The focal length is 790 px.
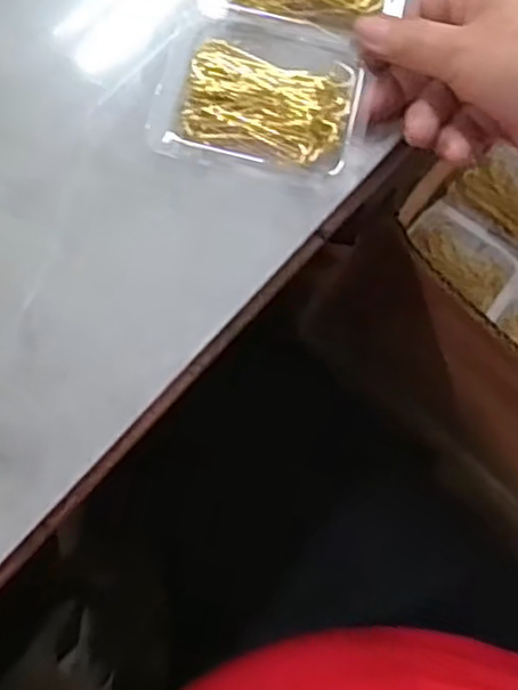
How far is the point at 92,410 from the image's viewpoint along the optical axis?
331 millimetres

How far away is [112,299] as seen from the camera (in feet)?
1.103

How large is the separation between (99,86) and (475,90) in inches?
6.51

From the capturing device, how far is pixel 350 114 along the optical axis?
0.334m

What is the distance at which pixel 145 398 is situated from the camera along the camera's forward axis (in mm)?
333

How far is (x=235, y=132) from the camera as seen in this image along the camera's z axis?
339 millimetres

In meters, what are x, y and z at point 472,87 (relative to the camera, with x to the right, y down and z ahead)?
(0.082, -0.099, 0.294)

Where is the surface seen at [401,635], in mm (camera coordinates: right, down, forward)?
(71, 142, 457)

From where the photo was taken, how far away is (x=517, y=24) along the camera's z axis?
10.93 inches

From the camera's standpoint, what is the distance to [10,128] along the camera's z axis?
1.134 ft

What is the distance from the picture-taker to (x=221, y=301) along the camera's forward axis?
338 millimetres

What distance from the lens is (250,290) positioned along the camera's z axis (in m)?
0.339

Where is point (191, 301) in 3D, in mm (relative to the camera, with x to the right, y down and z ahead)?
(-29, -20, 336)
